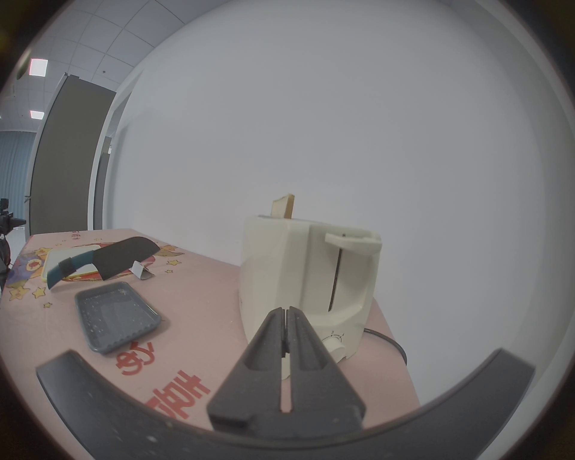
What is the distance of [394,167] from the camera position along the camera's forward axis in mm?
307

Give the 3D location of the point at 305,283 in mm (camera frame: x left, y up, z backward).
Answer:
(-15, -43, -121)

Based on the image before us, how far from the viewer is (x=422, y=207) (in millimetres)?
290

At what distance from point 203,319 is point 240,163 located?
15.67 inches

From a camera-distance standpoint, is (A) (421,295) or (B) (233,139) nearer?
(A) (421,295)

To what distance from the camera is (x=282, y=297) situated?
0.371 feet

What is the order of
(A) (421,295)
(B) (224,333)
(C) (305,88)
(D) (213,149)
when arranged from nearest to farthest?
1. (B) (224,333)
2. (A) (421,295)
3. (C) (305,88)
4. (D) (213,149)

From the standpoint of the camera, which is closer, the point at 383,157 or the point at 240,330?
the point at 240,330

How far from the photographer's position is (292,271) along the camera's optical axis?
0.11m

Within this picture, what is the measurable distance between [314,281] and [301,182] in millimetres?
296

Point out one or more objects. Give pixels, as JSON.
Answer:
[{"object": "tiled ceiling", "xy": [113, 35]}]

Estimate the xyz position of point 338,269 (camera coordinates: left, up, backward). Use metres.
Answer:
(-0.047, -0.036, -0.136)

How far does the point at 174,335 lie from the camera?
148 millimetres

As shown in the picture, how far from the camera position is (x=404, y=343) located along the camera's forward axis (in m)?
0.30

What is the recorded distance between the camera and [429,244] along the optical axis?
11.25 inches

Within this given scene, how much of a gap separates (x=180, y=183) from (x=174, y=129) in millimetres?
286

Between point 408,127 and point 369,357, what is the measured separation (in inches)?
19.36

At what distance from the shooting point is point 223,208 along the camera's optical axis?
0.44 meters
